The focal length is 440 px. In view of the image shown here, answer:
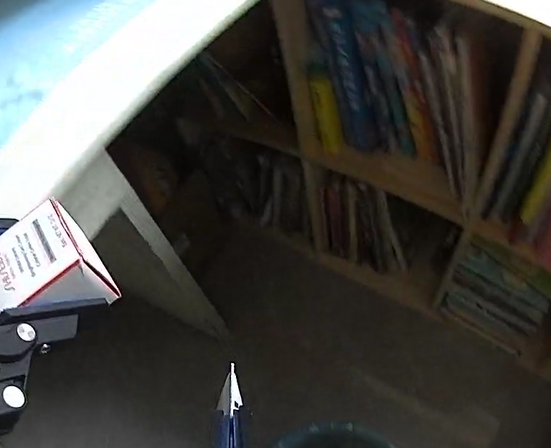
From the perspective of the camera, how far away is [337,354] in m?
0.93

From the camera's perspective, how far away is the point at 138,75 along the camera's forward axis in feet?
1.02

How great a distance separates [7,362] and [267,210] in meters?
0.92

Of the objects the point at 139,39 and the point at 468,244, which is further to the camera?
the point at 468,244

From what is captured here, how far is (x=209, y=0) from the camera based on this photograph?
14.19 inches

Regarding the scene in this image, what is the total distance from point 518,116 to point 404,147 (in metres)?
0.26

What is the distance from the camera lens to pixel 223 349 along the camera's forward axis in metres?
0.96

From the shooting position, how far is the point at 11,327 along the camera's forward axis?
0.432 feet

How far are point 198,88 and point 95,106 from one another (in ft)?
1.64

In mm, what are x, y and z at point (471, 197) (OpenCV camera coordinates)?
(277, -47, 585)

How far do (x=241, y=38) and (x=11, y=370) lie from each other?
70.5 centimetres

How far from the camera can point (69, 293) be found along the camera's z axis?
15.7cm

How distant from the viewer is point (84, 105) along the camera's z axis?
0.991 ft

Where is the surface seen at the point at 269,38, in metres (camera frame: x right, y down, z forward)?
(-0.004, -0.336, 0.744)

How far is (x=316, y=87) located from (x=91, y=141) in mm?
422

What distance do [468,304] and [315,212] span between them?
14.45 inches

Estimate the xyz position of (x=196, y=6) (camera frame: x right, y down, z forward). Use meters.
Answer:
(-0.064, -0.199, 0.358)

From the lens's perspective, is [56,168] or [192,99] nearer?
[56,168]

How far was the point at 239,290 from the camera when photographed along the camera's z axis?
3.410ft

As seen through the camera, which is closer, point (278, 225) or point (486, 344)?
point (486, 344)

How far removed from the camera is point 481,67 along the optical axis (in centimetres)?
47.1

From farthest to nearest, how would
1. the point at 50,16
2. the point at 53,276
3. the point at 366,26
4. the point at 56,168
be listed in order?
the point at 366,26
the point at 50,16
the point at 56,168
the point at 53,276

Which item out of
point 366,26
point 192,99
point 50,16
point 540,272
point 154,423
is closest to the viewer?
point 50,16
